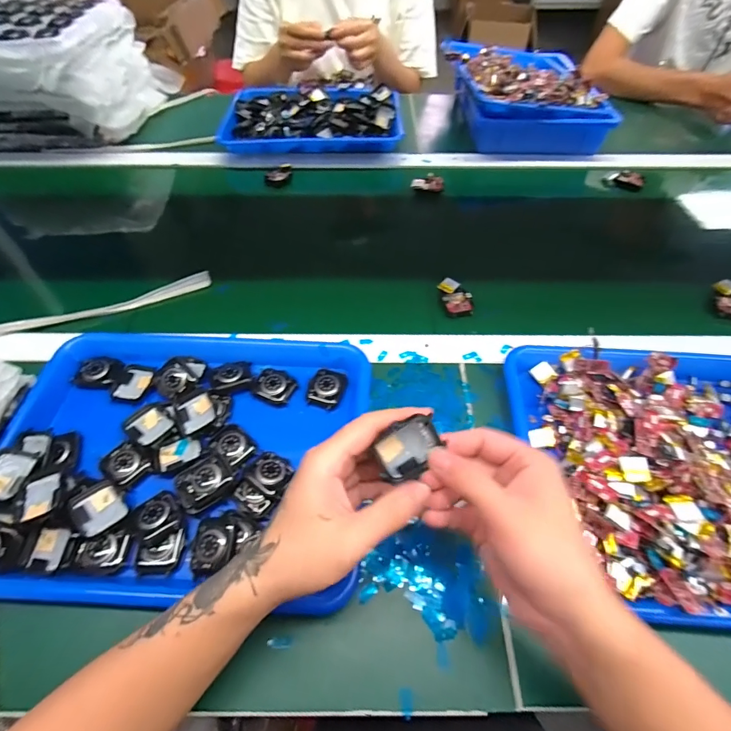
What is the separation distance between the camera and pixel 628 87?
872 mm

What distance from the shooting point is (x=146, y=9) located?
145.1 centimetres

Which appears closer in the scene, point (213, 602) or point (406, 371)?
point (213, 602)

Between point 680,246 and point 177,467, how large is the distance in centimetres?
136.8

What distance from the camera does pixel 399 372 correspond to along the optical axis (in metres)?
0.441

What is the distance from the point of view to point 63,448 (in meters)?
0.370

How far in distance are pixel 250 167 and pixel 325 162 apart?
0.439 ft

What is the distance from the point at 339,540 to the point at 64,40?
2.718 ft

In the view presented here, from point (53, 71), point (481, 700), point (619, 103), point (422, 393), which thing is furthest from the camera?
point (619, 103)

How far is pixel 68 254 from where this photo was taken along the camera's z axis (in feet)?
3.130

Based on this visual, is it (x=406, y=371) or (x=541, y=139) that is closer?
(x=406, y=371)

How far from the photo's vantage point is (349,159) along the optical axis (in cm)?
70.2

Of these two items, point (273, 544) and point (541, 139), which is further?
point (541, 139)

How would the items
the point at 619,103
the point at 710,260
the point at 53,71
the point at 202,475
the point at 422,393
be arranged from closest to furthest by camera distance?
the point at 202,475 → the point at 422,393 → the point at 53,71 → the point at 619,103 → the point at 710,260

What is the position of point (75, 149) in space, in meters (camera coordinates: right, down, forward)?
(-0.533, -0.398, 0.729)

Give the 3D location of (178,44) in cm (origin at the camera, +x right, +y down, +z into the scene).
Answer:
(-68.6, -117.3, 145.2)

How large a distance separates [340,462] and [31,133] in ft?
2.867

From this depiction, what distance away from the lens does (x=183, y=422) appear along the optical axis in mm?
381

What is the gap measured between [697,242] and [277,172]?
1.132 m

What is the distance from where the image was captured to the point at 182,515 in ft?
1.101

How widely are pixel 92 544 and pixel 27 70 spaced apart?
705 millimetres

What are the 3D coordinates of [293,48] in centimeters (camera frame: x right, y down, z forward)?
(-13.3, -58.9, 73.7)

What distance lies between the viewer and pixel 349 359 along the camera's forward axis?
41.8 cm
